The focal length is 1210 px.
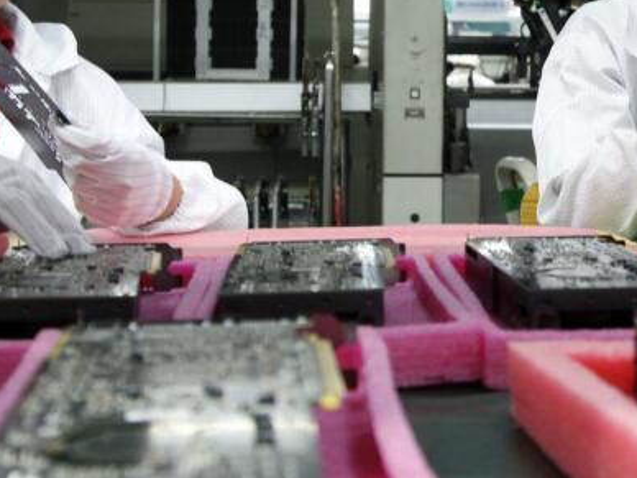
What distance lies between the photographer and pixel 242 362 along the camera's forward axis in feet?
2.48

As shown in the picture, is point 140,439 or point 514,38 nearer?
point 140,439

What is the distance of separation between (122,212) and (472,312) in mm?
1218

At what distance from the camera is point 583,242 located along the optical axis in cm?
133

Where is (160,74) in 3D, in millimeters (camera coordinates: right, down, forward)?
(-484, -510, 3828)

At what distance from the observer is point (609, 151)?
2.26 m

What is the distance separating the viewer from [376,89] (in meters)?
3.85

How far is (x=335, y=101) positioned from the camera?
3.23 meters

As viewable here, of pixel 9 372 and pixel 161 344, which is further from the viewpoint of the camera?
pixel 9 372

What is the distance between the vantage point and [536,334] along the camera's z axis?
3.34 feet

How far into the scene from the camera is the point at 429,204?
3.67 metres

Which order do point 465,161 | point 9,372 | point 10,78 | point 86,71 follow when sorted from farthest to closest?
point 465,161, point 86,71, point 10,78, point 9,372

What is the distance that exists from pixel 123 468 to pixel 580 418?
1.01 feet

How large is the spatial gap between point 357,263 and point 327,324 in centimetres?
28

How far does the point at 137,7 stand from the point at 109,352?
3.27 m

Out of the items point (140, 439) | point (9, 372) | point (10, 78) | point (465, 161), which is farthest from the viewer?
point (465, 161)

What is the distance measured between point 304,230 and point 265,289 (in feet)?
2.68

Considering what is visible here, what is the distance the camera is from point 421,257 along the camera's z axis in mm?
1450

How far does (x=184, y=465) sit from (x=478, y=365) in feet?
1.65

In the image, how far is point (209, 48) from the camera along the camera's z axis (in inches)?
151

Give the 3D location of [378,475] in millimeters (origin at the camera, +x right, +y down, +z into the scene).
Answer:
(36, 138, 714)

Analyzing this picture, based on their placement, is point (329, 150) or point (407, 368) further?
point (329, 150)

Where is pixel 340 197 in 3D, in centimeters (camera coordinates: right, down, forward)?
(7, -12, 360)
